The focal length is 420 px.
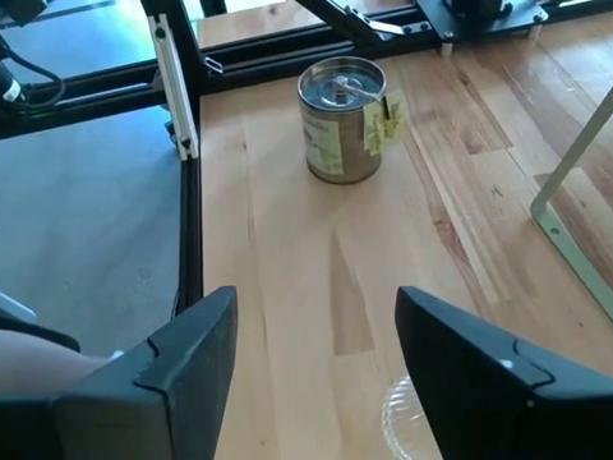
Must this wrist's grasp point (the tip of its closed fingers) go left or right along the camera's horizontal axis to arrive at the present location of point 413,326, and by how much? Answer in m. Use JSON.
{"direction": "right", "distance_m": 0.019}

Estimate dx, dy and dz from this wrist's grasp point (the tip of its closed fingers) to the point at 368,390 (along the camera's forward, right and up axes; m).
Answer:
(0.192, 0.039, -0.097)

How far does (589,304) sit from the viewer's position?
0.321m

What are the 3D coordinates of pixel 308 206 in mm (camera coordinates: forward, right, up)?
(401, 1, 23)

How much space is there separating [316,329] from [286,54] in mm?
369

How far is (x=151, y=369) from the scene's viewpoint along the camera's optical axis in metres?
0.062

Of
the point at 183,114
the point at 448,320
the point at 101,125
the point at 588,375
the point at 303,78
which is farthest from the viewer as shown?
the point at 101,125

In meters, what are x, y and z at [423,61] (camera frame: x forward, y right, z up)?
(0.507, 0.140, 0.203)

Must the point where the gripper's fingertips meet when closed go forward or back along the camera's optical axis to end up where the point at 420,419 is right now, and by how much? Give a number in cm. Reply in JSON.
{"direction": "forward", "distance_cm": 17.8}

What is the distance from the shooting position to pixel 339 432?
28.8cm

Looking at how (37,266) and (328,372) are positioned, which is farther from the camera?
(37,266)

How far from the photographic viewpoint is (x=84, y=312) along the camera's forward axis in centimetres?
129.2

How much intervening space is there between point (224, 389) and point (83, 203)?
67.15 inches

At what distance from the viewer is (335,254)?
368 millimetres

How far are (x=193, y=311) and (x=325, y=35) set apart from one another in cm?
52.2

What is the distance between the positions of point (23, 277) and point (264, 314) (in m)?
1.427

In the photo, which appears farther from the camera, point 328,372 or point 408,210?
point 408,210

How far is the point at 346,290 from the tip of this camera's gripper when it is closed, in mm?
242

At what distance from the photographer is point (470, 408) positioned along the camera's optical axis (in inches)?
2.92

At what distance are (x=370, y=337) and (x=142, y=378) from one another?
28.1cm

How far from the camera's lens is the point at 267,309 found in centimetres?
34.4

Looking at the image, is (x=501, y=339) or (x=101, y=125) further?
(x=101, y=125)

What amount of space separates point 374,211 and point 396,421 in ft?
0.592

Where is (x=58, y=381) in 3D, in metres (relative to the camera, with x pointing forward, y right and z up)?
(0.527, -0.329, -0.200)

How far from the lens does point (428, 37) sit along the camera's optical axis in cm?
50.6

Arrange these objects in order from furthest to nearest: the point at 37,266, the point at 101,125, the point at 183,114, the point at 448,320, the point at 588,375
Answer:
the point at 101,125 → the point at 37,266 → the point at 183,114 → the point at 448,320 → the point at 588,375

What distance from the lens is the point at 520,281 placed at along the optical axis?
0.337 metres
